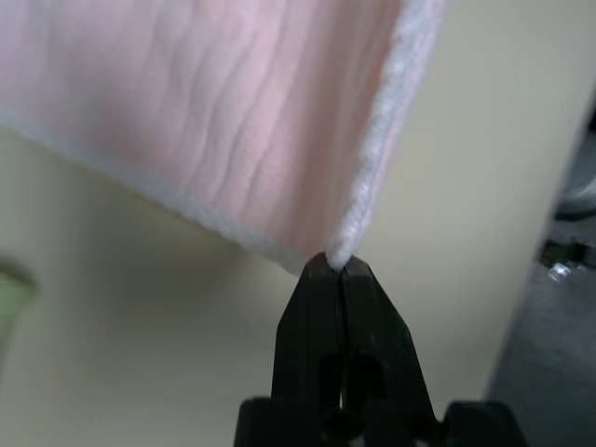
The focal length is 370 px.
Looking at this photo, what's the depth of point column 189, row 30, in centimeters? Around 15.7 cm
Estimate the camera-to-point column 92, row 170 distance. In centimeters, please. Around 17.0 cm
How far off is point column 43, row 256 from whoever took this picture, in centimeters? Around 17.3 cm
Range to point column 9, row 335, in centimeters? Around 17.7 cm
